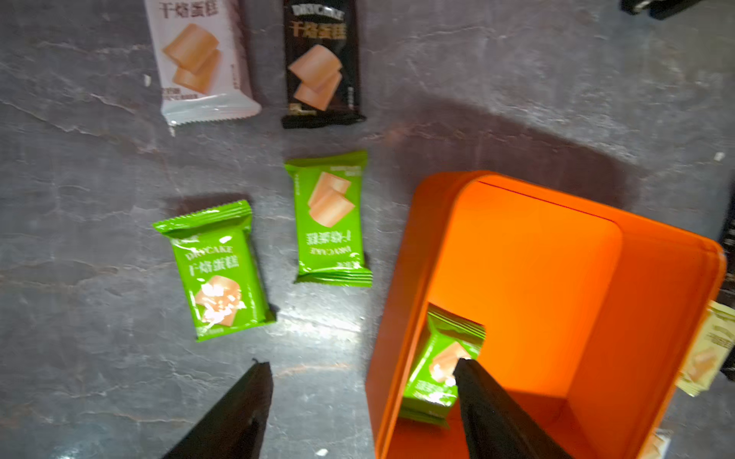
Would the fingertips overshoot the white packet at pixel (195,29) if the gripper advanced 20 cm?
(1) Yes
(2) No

1

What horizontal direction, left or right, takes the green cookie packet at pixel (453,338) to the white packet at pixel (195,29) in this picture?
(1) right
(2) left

2

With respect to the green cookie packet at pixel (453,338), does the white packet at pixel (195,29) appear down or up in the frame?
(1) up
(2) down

1

